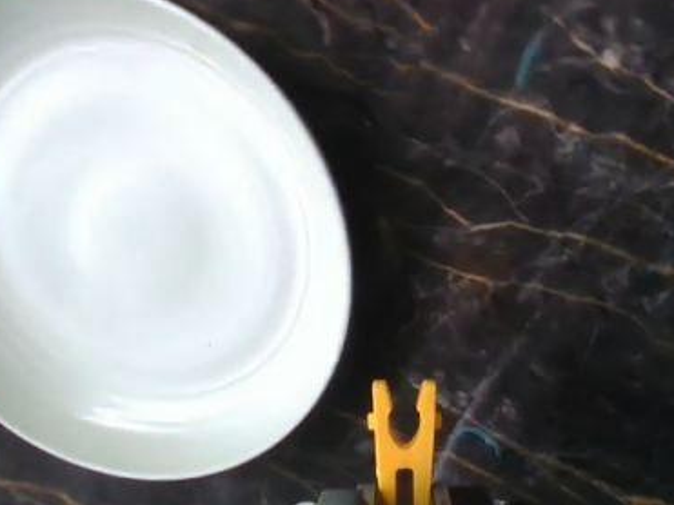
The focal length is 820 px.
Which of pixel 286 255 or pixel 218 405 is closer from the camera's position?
pixel 286 255

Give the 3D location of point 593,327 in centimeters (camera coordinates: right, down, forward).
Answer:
(9.7, 2.9, 30.4)

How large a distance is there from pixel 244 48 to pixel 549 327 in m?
0.157

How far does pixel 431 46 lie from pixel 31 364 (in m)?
0.227

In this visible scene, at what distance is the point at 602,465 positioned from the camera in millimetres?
321

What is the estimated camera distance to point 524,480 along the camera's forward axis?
1.099 feet

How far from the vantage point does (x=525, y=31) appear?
0.279 metres

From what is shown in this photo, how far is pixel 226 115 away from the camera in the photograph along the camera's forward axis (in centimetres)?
31.9

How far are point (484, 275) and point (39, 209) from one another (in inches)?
7.46

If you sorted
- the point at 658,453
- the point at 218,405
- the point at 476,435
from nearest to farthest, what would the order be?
1. the point at 658,453
2. the point at 476,435
3. the point at 218,405

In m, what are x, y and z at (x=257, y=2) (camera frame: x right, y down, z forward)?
(-0.029, -0.091, 0.306)

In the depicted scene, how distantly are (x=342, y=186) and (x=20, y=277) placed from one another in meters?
0.154

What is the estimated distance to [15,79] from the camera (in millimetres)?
341

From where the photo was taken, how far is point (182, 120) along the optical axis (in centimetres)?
32.7

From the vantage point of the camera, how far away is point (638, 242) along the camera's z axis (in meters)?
0.289

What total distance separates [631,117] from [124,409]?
249mm

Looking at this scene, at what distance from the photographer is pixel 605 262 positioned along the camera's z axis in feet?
0.968

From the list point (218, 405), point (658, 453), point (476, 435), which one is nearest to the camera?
point (658, 453)

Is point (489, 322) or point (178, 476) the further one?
point (178, 476)

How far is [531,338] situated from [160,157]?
0.535ft

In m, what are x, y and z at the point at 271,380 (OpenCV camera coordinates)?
(-0.027, 0.053, 0.345)

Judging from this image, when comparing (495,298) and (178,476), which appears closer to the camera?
(495,298)

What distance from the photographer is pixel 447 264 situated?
0.316m
